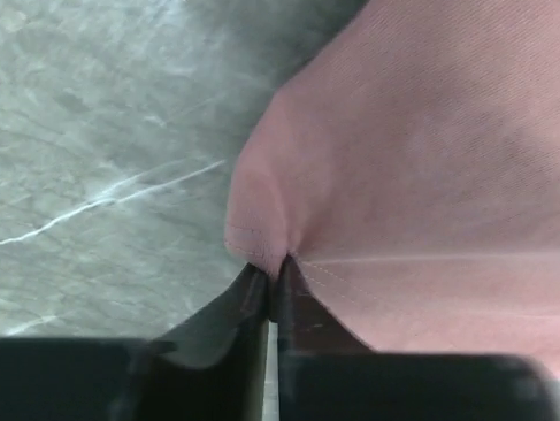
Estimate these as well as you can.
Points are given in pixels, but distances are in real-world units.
The segment joining the point at (413, 207) and the point at (234, 45) has a length of 2.7 inches.
The z-distance from the camera to the point at (413, 207) is 5.3 inches.
Along the camera's viewing axis, the point at (284, 205) is 5.2 inches out.
The point at (391, 212) is at a depth of 5.3 inches.
